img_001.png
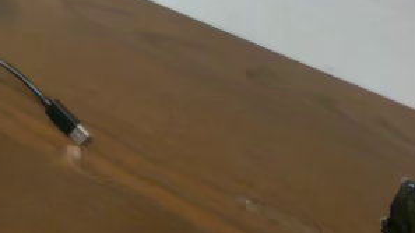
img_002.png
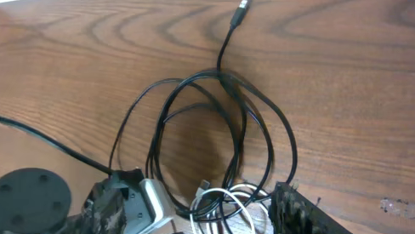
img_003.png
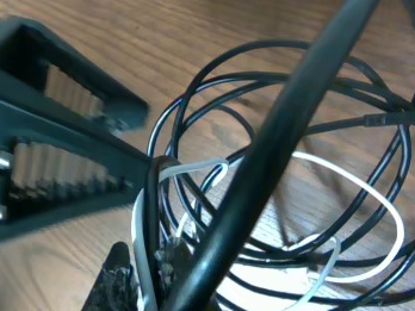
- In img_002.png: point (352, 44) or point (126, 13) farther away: Point (126, 13)
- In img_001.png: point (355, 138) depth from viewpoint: 51.4 centimetres
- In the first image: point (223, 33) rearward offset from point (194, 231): 28.3 centimetres
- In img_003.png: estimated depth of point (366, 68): 27.4 centimetres
